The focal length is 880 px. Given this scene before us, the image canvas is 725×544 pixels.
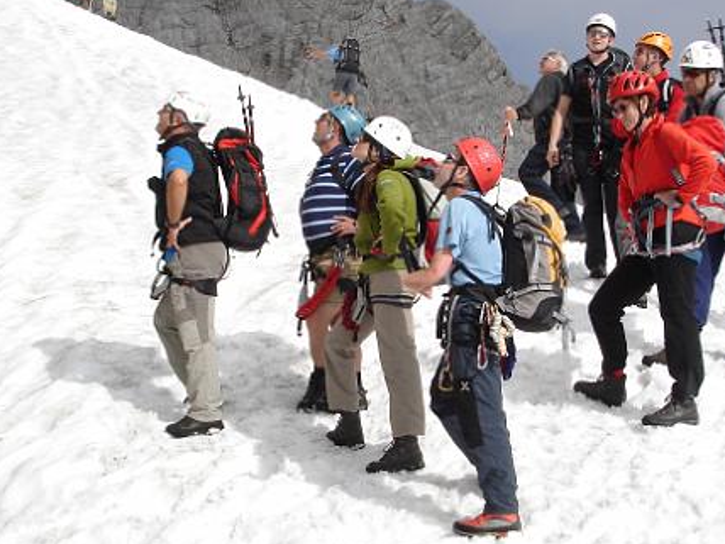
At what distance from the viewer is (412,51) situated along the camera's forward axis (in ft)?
260

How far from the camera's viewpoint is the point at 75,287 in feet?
38.1

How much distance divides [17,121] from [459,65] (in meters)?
63.5

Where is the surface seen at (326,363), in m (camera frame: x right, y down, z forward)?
(-0.32, 0.82, 7.80)

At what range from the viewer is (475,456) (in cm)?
638

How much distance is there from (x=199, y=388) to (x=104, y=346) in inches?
92.2

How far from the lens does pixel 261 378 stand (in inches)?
373

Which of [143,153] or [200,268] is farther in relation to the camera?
[143,153]

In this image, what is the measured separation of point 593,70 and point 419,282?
19.3 feet

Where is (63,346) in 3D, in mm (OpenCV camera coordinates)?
(-3384, 846, 9936)

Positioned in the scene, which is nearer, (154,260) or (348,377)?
(348,377)

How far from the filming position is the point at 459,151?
6.59 metres

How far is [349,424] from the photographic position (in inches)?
310

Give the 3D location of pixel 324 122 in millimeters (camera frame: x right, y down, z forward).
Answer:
(-361, -1412, 8398)

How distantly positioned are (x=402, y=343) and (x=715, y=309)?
20.0ft

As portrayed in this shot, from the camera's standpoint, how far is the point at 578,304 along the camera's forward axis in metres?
10.9

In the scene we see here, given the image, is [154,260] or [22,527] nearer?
[22,527]

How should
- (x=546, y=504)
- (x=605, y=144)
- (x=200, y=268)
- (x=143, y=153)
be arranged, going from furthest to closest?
(x=143, y=153)
(x=605, y=144)
(x=200, y=268)
(x=546, y=504)

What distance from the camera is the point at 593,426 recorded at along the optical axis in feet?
25.9

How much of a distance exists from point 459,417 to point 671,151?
3.02m

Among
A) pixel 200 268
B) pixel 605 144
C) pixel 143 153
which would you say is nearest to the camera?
pixel 200 268

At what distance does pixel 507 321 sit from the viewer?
6.59 m

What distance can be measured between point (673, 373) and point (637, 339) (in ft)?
6.92
